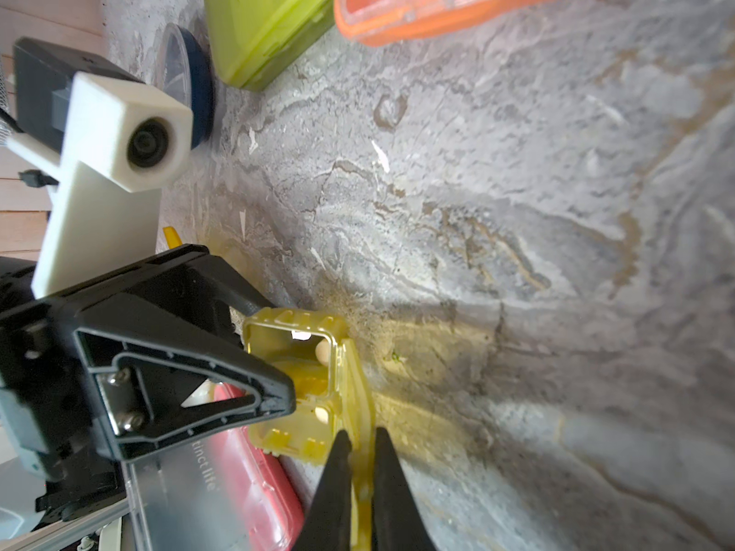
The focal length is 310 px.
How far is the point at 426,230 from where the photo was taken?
99mm

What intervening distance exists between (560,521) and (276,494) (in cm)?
15.8

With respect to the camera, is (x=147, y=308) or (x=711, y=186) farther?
(x=147, y=308)

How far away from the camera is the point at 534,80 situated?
0.236 feet

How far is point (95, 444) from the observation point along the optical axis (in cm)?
13.0

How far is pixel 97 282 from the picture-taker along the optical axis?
0.434 feet

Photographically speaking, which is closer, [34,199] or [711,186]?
[711,186]

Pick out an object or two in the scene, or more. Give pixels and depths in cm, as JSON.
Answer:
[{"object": "yellow pillbox", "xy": [305, 377], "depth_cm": 13.0}]

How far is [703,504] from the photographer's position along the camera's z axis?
62mm

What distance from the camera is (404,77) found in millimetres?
97

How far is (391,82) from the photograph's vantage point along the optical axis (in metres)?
0.10

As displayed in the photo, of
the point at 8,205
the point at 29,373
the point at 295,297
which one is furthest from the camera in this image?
the point at 8,205

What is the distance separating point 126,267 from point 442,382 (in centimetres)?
14.9

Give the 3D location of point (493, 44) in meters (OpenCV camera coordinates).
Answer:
(0.032, -0.054, 0.077)

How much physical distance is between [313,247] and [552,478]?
0.12 m

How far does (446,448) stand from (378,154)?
9.8 centimetres

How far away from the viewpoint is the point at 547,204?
74mm

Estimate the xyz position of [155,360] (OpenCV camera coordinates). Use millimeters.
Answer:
(-79, 29, 114)
